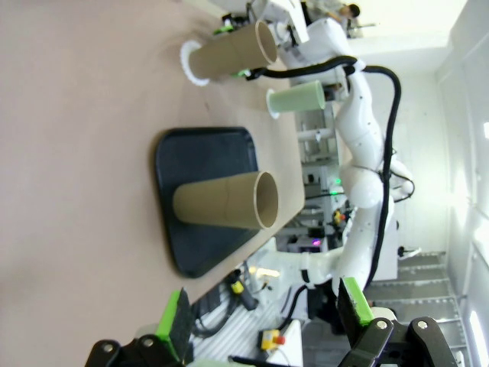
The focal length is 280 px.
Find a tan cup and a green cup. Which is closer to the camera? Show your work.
Tan cup: at (240, 200), depth ~ 37.2 cm
Green cup: at (302, 97), depth ~ 77.1 cm
Compare the depths: 37.2 < 77.1
Answer: tan cup
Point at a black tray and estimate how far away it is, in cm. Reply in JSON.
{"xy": [191, 154], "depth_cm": 50.0}
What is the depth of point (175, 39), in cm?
46.7
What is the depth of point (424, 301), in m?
3.62
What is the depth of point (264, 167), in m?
0.78
